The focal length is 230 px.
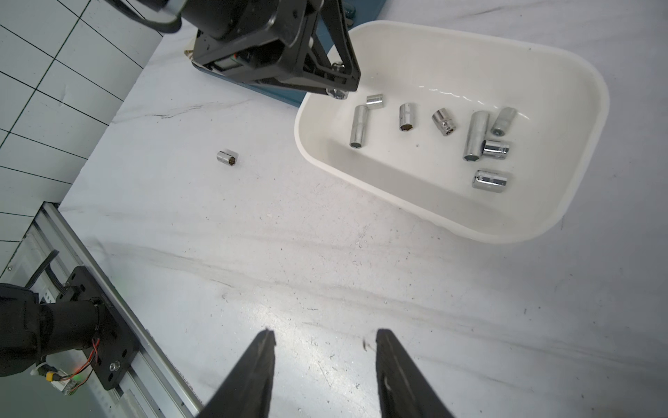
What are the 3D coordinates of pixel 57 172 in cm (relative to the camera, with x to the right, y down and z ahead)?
(-53.9, -6.9, 46.7)

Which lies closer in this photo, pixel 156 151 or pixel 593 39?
pixel 593 39

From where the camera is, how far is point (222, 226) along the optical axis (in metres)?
0.34

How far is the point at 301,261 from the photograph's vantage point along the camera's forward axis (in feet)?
0.95

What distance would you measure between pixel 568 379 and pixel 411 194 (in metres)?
0.19

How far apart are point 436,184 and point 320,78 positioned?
171 millimetres

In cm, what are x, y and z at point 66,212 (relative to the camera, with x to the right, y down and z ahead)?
(-51.5, 0.6, 46.1)

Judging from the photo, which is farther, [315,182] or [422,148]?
[315,182]

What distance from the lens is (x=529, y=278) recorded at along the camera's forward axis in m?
0.22

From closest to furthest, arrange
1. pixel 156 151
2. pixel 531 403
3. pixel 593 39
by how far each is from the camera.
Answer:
pixel 531 403 → pixel 593 39 → pixel 156 151

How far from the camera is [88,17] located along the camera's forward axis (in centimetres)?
41.7

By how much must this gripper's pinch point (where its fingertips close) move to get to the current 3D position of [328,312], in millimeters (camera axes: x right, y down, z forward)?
(2, 59, 170)

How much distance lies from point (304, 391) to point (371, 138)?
0.28m

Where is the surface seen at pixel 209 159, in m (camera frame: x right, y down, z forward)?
(-0.187, -0.074, 0.375)

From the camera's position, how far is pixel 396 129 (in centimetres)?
28.9

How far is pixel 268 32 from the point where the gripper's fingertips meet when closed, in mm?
136

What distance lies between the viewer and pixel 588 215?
0.705 feet

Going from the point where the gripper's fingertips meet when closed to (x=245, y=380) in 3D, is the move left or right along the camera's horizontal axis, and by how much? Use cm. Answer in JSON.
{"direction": "left", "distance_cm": 2.4}

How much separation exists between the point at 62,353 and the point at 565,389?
2.092 feet

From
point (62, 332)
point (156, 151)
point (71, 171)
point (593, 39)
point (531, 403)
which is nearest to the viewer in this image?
point (531, 403)

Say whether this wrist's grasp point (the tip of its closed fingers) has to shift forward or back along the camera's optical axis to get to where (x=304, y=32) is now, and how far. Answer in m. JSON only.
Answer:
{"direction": "forward", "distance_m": 0.036}

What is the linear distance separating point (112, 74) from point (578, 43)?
735 mm

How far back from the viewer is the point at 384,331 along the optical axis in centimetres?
9.3

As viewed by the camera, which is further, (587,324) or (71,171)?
(71,171)

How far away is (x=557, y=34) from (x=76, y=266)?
76.2cm

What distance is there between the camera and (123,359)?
32.3cm

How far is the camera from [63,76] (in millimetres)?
422
